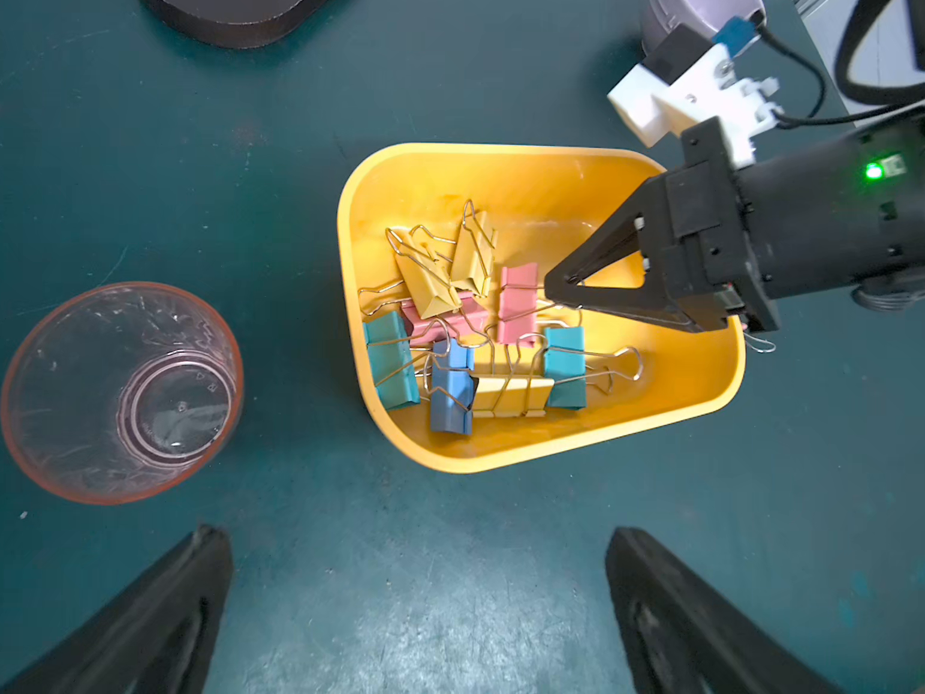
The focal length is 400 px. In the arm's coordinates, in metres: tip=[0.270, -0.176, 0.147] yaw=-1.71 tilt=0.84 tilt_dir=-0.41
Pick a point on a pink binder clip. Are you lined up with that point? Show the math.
Pink binder clip: at (467, 320)
Spot straight below the gripper: (346, 505)
Gap right in the image ≈ 0.066 m
Gap up in the image ≈ 0.098 m
Image right, in the arm's axes = (cos(yaw), sin(yaw)) = (cos(-1.71), sin(-1.71)) = (-0.139, -0.990)
Image up, in the arm's axes = (-sin(yaw), cos(yaw)) = (0.990, -0.139)
Move = gap right * image right + gap up * image up = 0.066 * (-0.139, -0.990) + 0.098 * (0.990, -0.139) = (0.088, -0.079) m
New position = tip + move = (0.270, -0.176) + (0.088, -0.079) = (0.358, -0.255) m
Distance to move = sqrt(0.088^2 + (-0.079)^2) = 0.118 m
Lined up (within 0.02 m)? 0.118 >= 0.02, so no
